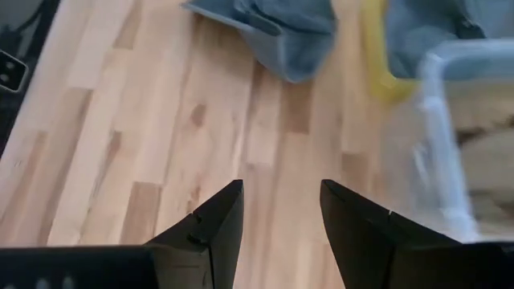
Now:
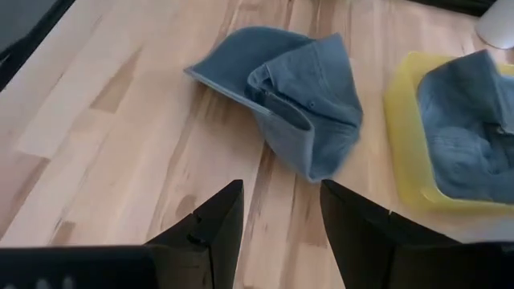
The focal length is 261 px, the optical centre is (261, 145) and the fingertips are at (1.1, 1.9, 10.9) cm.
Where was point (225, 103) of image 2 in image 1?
[218, 29]
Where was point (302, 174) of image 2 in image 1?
[282, 75]
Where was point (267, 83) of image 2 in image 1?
[254, 8]
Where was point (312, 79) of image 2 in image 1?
[292, 0]
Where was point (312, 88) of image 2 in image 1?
[292, 6]
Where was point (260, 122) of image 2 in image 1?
[247, 39]
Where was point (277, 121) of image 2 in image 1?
[258, 34]
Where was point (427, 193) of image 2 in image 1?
[384, 80]
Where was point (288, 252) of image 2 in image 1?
[279, 138]
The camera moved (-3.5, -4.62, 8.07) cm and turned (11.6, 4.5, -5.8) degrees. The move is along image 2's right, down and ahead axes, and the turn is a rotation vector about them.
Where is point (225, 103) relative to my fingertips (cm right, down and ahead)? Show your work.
Match in image 1: (218, 29)
Lens distortion: small
Without the rotation = (218, 29) rotated by (-11.6, -4.5, 5.8) degrees = (209, 82)
Shift in y = 82 - 103 = -21 px
Pixels from centre = 82 - 145 = -63 px
Depth = (focal length · move down - pixels from centre · move ahead) / shift = (261 · (-4.62) - (-63) · 8.07) / (-21) = (-1205.82 - (-508.41)) / (-21) = -697.41 / (-21) = 33.2 cm
Right of the camera = (x - centre x) · depth / focal length = (225 - 261) · 33.2 / 261 = -4.6 cm
Down from the camera = (y - centre y) · depth / focal length = (103 - 145) · 33.2 / 261 = -5.3 cm
Offset = (right, down, depth) - fingertips = (-4.6, -5.3, 33.2) - (1.1, 1.9, 10.9) = (-5.7, -7.2, 22.3) cm
Would closing now pinch that exact spot? no
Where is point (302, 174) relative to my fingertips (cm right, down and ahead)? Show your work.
Match in image 1: (282, 75)
Lens distortion: small
Without the rotation = (282, 75) rotated by (-11.6, -4.5, 5.8) degrees = (265, 131)
Shift in y = 131 - 174 = -43 px
Pixels from centre = 131 - 145 = -14 px
Depth = (focal length · move down - pixels from centre · move ahead) / shift = (261 · (-4.62) - (-14) · 8.07) / (-43) = (-1205.82 - (-112.98)) / (-43) = -1092.84 / (-43) = 25.4 cm
Right of the camera = (x - centre x) · depth / focal length = (302 - 261) · 25.4 / 261 = 4.0 cm
Down from the camera = (y - centre y) · depth / focal length = (174 - 145) · 25.4 / 261 = 2.8 cm
Offset = (right, down, depth) - fingertips = (4.0, 2.8, 25.4) - (1.1, 1.9, 10.9) = (2.9, 0.9, 14.5) cm
Would closing now pinch that exact spot? no
